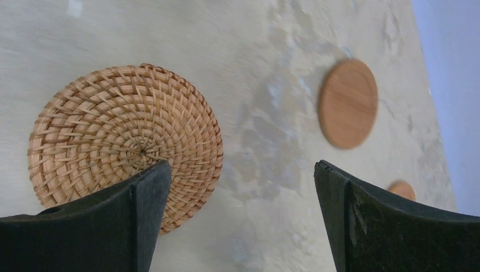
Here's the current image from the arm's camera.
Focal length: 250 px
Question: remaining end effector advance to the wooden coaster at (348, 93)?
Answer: 0.107 m

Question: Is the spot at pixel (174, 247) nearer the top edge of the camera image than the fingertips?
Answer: no

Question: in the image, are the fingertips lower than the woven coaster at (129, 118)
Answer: yes

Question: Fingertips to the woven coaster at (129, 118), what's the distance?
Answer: 0.070 m

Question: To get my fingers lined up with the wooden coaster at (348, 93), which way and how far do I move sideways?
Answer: right: 0.106 m

